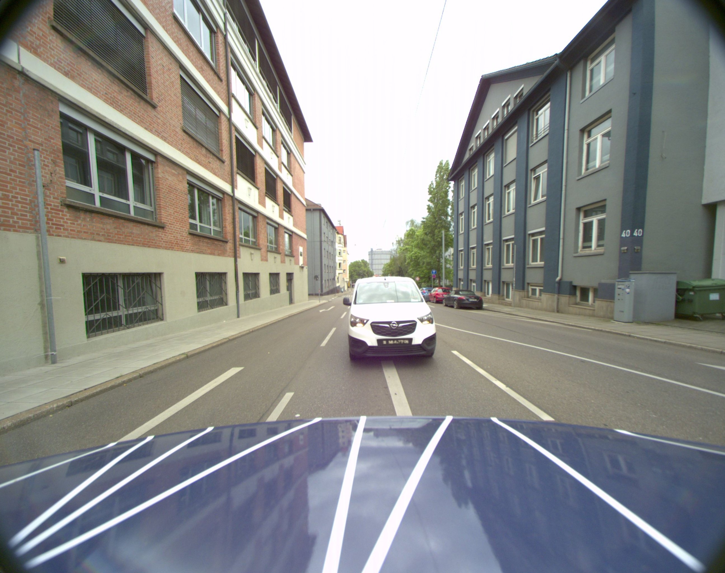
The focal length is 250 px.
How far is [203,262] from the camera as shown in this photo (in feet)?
33.8

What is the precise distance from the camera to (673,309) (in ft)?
30.7

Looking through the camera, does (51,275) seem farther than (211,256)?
No

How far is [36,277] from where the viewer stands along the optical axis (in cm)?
503

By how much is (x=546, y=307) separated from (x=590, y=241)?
401cm

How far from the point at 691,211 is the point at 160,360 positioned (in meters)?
18.5

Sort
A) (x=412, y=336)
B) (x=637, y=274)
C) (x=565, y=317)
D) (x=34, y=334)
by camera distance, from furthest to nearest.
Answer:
(x=565, y=317) > (x=637, y=274) > (x=34, y=334) > (x=412, y=336)

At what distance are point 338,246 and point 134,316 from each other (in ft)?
187

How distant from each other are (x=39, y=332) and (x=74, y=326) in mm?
643

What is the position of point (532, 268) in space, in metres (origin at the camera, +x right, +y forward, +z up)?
(10.51, 15.87, 1.28)

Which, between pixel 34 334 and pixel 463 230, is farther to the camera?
pixel 463 230

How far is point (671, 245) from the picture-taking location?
990 cm

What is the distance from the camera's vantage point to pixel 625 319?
31.3 feet

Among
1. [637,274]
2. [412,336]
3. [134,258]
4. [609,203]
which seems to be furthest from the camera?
[609,203]

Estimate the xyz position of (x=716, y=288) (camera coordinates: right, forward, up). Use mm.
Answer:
(12067, 8718, 49)

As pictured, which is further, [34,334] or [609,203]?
[609,203]

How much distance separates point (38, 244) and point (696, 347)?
1529 cm

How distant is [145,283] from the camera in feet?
26.5

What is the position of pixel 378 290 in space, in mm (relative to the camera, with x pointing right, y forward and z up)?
(349, 6144, -34)

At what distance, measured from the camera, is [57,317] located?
538 centimetres

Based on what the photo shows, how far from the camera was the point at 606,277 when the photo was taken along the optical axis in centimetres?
1100

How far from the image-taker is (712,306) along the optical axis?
8.77m

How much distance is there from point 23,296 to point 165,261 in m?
3.61
